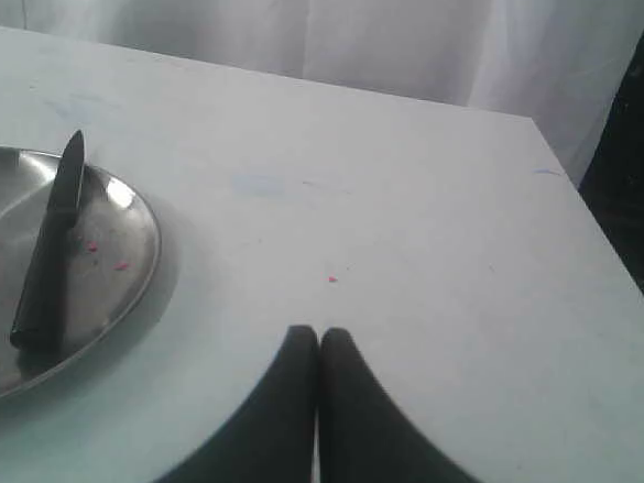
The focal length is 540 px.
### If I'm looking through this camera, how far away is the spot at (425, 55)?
733 mm

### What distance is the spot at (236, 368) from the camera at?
333 mm

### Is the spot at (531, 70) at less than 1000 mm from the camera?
Yes

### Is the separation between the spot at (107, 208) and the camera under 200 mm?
No

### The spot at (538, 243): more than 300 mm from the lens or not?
Yes

